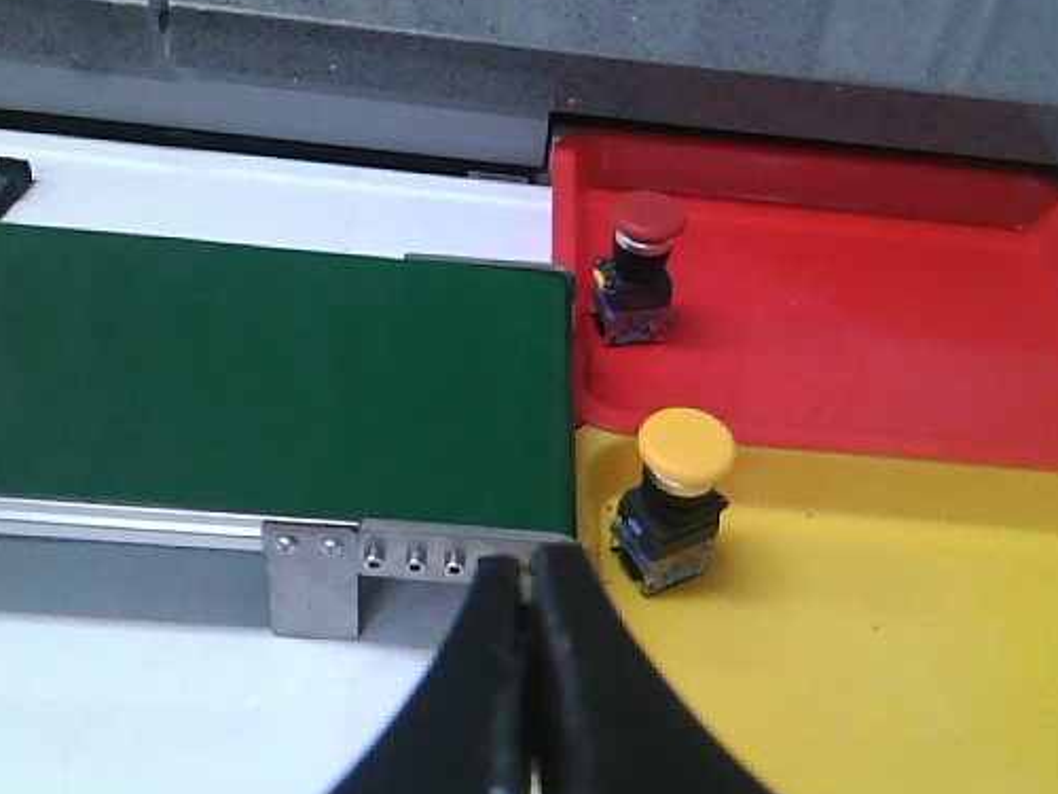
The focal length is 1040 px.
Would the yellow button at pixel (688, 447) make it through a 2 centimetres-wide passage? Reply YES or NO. NO
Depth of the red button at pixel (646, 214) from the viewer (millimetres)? 502 millimetres
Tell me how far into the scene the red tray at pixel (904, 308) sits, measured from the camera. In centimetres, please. 58.5 centimetres
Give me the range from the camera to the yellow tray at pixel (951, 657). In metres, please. 0.424 metres
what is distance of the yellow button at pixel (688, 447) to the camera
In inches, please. 15.5 inches
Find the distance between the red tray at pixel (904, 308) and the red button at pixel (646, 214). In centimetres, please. 17.9 centimetres
